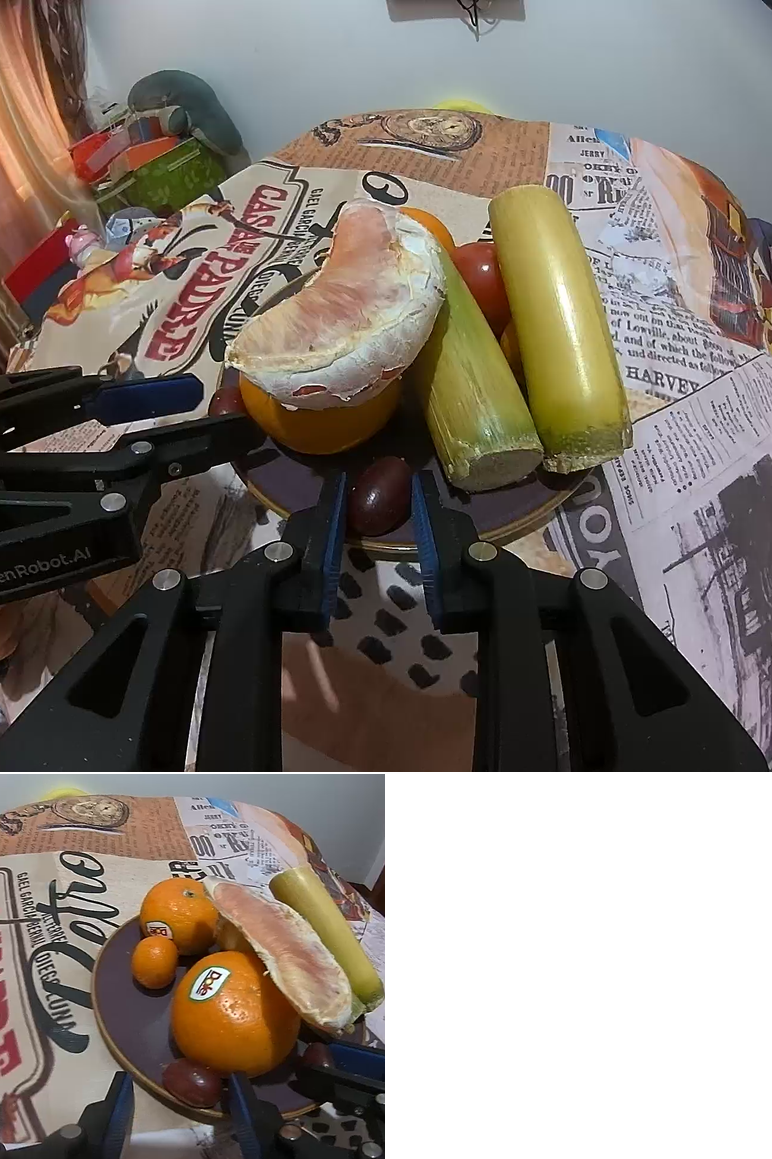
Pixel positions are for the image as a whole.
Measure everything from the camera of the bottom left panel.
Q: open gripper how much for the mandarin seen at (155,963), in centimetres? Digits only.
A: 2.9
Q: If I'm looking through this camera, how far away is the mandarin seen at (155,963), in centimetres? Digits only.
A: 16.8
